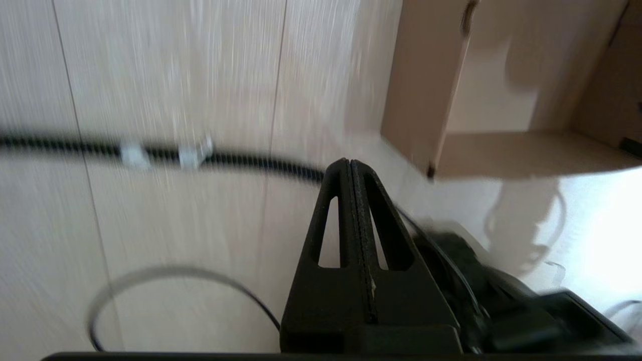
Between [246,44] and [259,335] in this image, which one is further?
[259,335]

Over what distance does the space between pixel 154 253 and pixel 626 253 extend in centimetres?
96.9

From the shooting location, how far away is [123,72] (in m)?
0.31

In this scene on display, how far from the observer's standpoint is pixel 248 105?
0.36 m

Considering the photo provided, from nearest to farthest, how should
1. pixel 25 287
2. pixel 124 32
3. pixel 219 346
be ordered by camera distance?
pixel 124 32 → pixel 25 287 → pixel 219 346

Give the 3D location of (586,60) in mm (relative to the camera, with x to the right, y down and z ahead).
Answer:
(358, -167, 433)

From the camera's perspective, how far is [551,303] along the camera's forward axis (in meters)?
0.40

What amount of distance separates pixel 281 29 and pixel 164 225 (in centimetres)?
26.9

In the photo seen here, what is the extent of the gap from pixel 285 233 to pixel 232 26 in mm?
266

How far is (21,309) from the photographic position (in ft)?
1.34

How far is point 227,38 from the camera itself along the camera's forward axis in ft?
1.06

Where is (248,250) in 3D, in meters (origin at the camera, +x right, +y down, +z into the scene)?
(-0.101, 0.092, 0.454)

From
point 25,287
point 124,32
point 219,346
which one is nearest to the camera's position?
point 124,32

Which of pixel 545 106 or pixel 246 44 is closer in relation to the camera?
pixel 246 44

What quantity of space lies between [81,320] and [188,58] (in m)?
0.39

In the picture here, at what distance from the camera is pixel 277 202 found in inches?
16.91

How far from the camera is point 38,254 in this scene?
377 mm

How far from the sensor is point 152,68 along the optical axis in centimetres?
31.8

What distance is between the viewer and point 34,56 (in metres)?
0.29

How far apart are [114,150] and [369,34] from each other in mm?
302

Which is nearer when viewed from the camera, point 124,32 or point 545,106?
point 124,32

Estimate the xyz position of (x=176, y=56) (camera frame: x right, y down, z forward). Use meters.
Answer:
(-0.143, -0.126, 0.319)

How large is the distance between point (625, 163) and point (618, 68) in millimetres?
133
